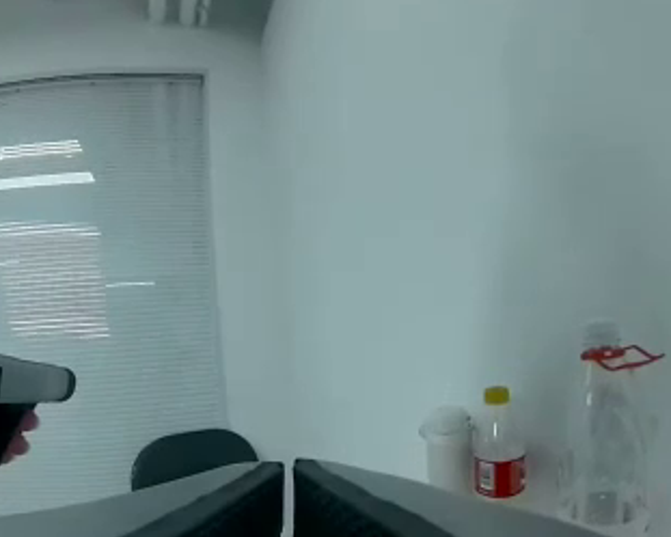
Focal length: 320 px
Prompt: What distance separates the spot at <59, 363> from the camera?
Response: 91.2 cm

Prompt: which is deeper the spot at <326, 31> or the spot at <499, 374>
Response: The spot at <326, 31>

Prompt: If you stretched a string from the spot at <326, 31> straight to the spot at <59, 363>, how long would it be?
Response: 142.1 cm

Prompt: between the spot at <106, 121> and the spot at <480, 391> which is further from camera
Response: The spot at <106, 121>

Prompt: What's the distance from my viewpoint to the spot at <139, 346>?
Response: 105.3 cm

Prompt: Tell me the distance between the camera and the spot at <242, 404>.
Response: 114.1 cm

